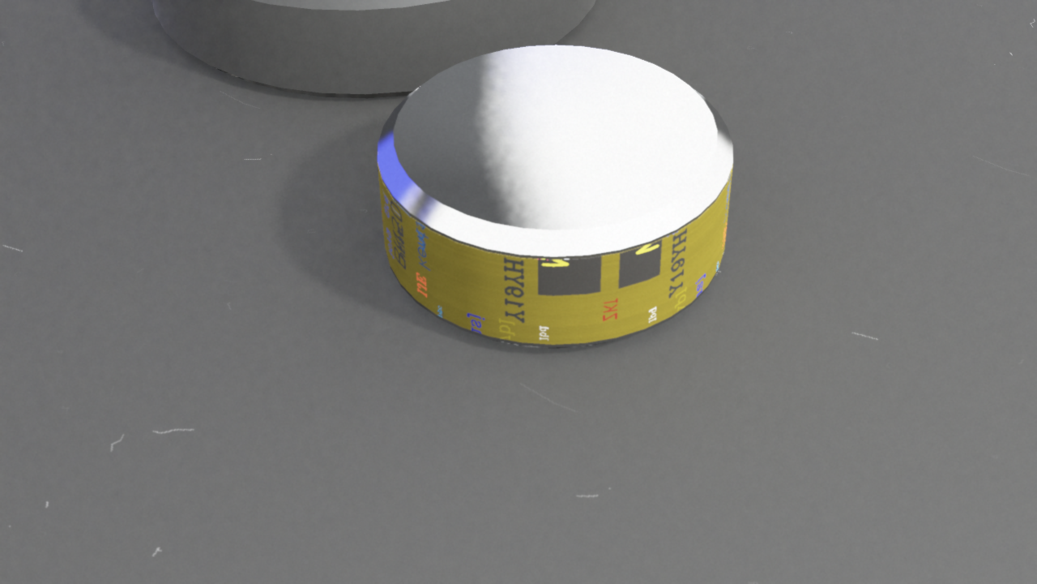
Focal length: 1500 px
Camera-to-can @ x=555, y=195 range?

337 millimeters, roughly.

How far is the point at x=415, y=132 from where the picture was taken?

The camera is 357 millimeters from the point at x=415, y=132.

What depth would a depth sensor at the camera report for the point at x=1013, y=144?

The camera is 410 millimeters from the point at x=1013, y=144.

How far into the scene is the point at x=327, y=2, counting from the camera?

I'd estimate 409 millimeters.

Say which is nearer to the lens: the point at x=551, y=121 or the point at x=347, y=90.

Pretty sure it's the point at x=551, y=121.

